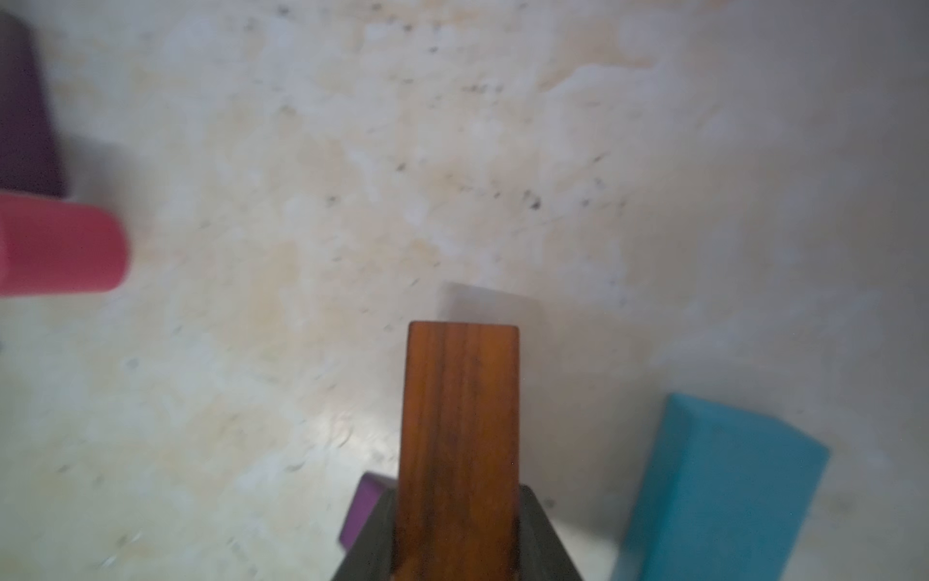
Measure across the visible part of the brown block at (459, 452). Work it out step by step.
True span ~ 2.7 cm
Opposite edges: (400, 451), (517, 453)
Apparent span = sqrt((517 - 400)**2 + (453 - 451)**2) = 117 px
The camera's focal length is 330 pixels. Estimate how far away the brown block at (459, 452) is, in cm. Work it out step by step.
Distance = focal length * true span / apparent span = 330 * 2.7 / 117 = 7.6 cm
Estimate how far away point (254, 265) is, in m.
0.11
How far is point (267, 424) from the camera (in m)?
0.12
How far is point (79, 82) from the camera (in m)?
0.11
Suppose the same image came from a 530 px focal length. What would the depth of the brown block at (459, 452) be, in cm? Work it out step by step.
Distance = focal length * true span / apparent span = 530 * 2.7 / 117 = 12.2 cm
